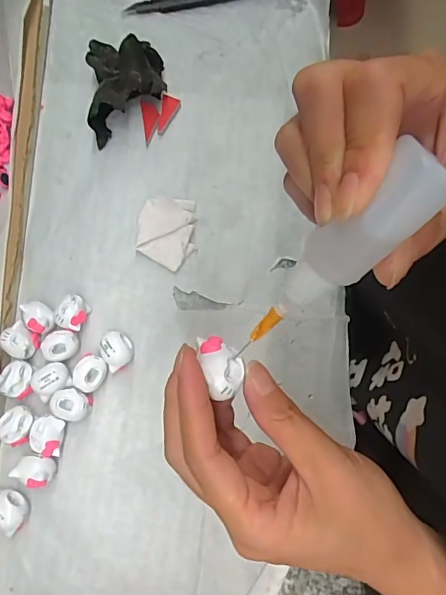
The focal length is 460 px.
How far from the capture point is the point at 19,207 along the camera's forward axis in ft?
1.170

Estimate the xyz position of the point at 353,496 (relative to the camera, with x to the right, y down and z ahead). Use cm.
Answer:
(5.0, 7.7, 17.9)

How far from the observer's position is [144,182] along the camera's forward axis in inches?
14.66

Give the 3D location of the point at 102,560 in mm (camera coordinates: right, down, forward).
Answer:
(-78, 170, 300)

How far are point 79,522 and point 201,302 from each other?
0.170 m

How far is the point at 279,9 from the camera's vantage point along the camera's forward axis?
0.416 metres

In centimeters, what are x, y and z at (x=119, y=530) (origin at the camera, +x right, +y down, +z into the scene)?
(-6.8, 15.3, 30.5)

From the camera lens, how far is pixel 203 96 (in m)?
0.394

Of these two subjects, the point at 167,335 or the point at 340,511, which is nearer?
the point at 340,511

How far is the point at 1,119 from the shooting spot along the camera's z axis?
36.3 centimetres

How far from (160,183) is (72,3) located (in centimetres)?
20.1

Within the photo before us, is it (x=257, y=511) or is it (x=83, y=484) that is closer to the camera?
(x=257, y=511)

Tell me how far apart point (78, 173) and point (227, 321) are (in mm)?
171

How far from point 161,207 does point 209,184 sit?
0.141ft

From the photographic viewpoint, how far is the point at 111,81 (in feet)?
1.203

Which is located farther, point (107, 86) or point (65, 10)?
point (65, 10)

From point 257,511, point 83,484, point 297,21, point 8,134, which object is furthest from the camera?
point 297,21

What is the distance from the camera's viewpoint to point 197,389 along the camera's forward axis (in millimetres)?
178

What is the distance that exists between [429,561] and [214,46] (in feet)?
1.317

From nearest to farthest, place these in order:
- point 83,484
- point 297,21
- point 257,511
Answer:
point 257,511 < point 83,484 < point 297,21

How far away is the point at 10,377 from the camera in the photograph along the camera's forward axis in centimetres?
31.5

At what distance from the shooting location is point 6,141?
0.360 m
